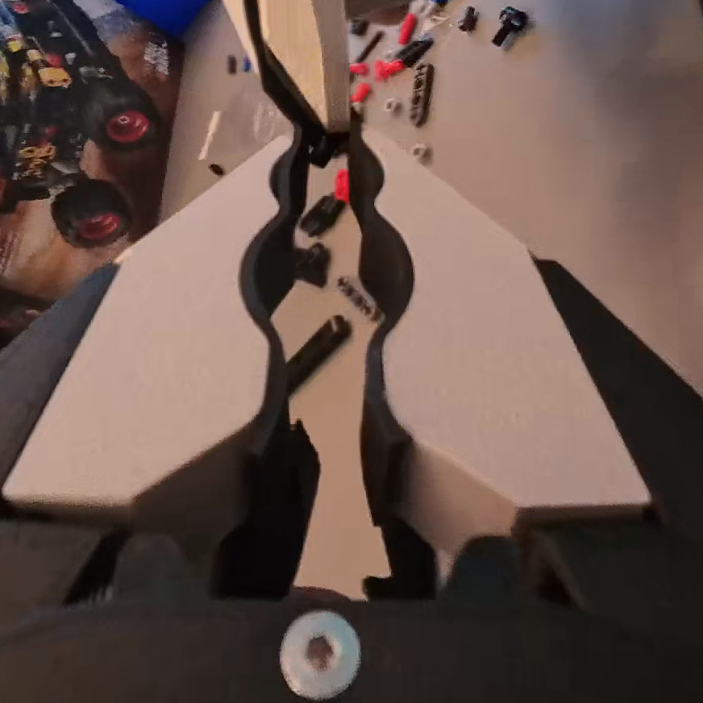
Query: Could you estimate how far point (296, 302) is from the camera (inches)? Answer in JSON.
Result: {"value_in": 12.0}
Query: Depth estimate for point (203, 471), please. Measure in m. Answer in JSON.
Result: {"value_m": 0.071}
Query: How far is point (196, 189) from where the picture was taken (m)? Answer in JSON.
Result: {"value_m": 0.423}
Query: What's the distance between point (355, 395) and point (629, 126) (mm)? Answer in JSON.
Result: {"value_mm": 137}
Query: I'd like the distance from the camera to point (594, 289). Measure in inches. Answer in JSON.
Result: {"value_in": 7.6}
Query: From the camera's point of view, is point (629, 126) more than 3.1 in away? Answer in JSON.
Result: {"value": true}
